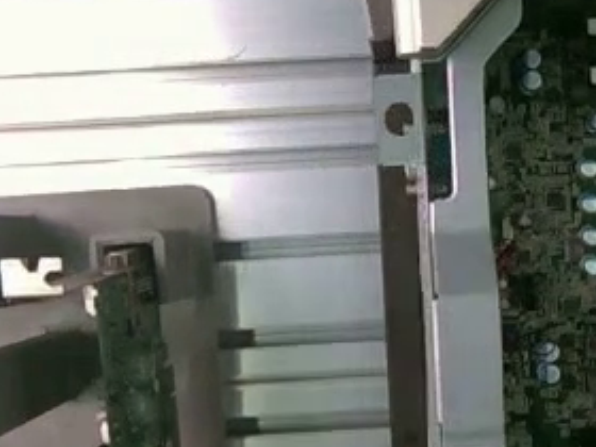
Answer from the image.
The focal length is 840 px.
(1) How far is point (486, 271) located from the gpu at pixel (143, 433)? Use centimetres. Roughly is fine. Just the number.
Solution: 17
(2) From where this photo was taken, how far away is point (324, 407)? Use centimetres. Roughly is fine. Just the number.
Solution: 38
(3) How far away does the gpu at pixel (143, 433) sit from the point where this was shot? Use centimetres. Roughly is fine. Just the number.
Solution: 33
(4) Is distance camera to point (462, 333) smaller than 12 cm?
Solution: no
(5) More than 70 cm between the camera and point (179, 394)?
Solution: no
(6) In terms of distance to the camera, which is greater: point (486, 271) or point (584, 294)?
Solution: point (584, 294)
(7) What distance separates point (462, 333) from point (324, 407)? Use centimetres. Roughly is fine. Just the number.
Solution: 18
